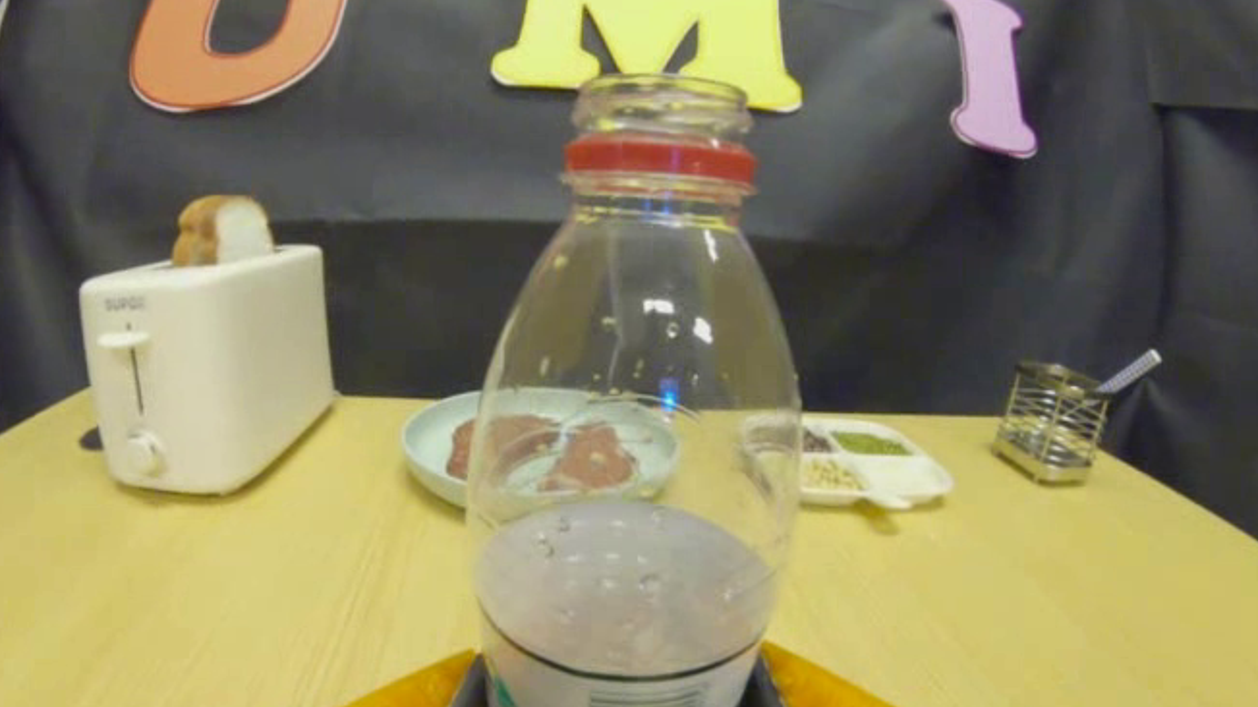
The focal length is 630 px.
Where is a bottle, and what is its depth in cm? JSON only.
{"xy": [630, 489], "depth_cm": 9.3}
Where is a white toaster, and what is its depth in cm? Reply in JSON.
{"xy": [209, 360], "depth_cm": 32.3}
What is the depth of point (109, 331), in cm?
29.3
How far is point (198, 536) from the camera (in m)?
0.31
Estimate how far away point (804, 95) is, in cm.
60.7
